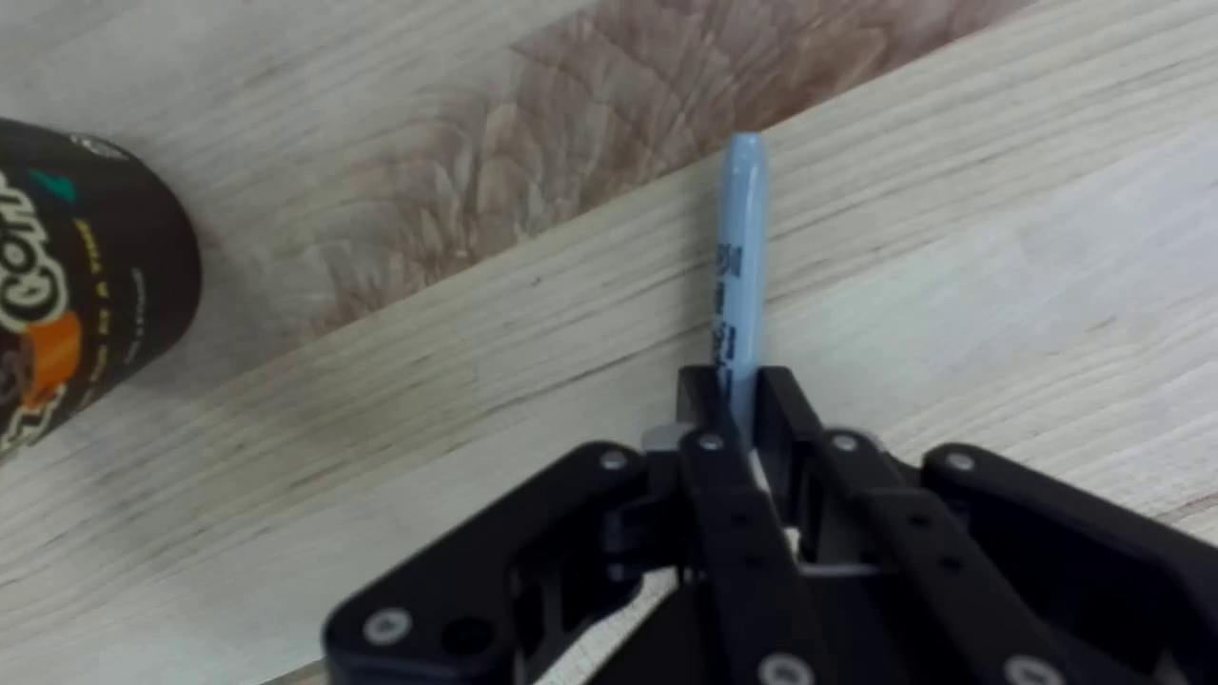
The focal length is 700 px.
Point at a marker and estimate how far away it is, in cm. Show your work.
Location: (746, 167)
Endpoints: (713, 291), (764, 293)
Size in the image = sqrt((764 - 713)**2 + (293 - 291)**2) = 51 px
Real size ~ 1.2 cm
Depth = focal length * real size / size in the image = 700 * 1.2 / 51 = 16.5 cm
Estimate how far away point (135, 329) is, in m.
0.147
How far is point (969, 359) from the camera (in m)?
0.185
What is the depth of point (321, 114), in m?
0.166
